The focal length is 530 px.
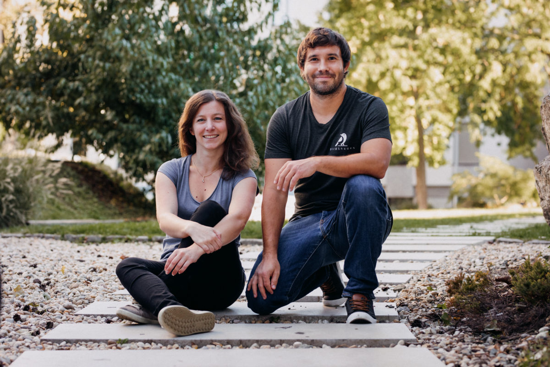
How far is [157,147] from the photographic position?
9055mm

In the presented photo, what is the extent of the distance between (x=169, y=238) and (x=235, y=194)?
0.42 m

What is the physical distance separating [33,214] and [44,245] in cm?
274

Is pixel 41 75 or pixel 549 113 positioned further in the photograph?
pixel 41 75

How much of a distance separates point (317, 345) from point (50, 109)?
9.04 m

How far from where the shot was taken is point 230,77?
9.35 meters

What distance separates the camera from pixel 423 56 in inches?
502

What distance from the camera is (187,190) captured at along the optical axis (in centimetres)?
279

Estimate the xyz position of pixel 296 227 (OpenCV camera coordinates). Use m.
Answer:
(0.11, 0.22, 2.70)

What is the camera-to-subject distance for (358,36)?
1330cm

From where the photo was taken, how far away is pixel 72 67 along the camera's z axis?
10273mm

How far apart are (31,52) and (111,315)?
8.90 metres

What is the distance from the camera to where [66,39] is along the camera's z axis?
9.84 metres

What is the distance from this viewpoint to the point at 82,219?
972cm

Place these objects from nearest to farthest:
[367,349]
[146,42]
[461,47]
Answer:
[367,349], [146,42], [461,47]

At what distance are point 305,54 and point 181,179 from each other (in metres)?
0.93

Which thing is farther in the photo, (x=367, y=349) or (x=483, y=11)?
(x=483, y=11)

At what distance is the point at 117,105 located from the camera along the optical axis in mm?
9828

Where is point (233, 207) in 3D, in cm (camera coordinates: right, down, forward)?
(-21, 12, 261)

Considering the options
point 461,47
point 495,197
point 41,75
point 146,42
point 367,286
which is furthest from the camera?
point 495,197

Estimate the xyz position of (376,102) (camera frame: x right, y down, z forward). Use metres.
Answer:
(0.52, -0.41, 2.67)

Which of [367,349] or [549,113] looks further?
[549,113]

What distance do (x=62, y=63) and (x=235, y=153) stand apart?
875 cm
